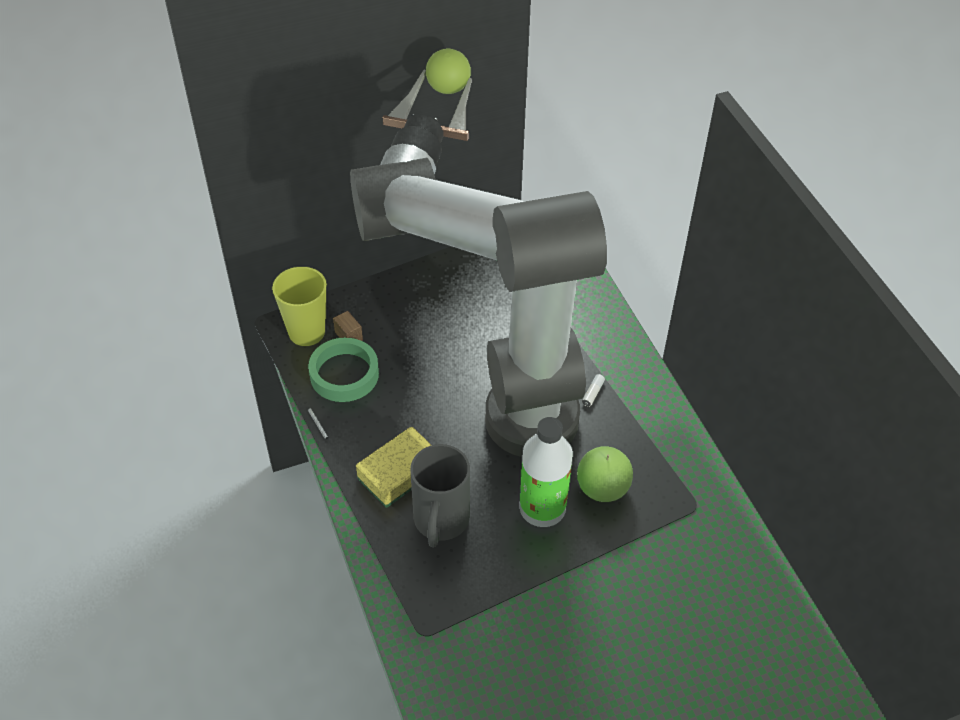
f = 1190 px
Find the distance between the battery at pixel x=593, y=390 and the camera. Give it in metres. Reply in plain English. The battery at pixel x=593, y=390 sits about 1.65 meters away.
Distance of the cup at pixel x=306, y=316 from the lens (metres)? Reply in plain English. It's about 1.65 meters away.
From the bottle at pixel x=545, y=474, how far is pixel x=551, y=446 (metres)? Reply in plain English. Around 0.04 meters, point to point.
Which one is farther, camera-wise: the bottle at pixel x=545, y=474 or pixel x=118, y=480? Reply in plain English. Looks like pixel x=118, y=480.
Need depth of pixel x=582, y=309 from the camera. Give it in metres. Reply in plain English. 1.76 meters, roughly.
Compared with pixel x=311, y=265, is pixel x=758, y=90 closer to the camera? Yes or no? No.
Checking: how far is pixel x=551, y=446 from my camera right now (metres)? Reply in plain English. Somewhere near 1.41 meters.
